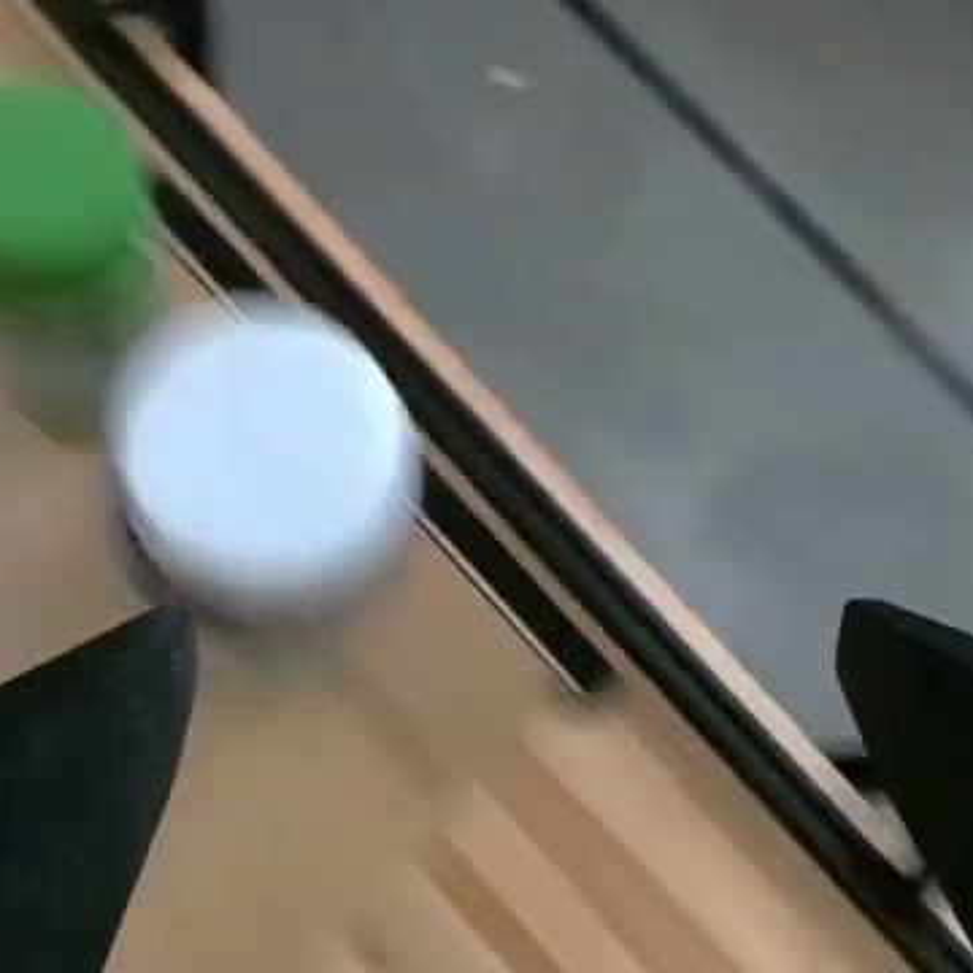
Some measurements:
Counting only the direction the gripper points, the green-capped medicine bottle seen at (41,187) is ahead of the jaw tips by 93 millimetres.
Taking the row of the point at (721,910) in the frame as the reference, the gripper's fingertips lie above it.
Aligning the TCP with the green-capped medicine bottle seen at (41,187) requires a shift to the left.
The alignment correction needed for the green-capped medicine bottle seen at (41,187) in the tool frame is 95 millimetres left and 51 millimetres up.
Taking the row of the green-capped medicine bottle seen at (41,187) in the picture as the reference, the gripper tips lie below it.
